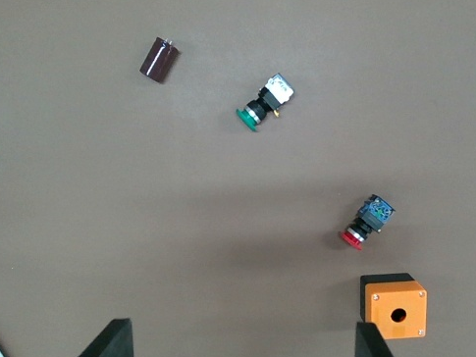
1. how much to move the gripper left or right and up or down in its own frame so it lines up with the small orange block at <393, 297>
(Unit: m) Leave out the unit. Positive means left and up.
[-0.180, -0.126]
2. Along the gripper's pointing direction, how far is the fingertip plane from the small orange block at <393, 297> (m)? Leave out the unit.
0.342
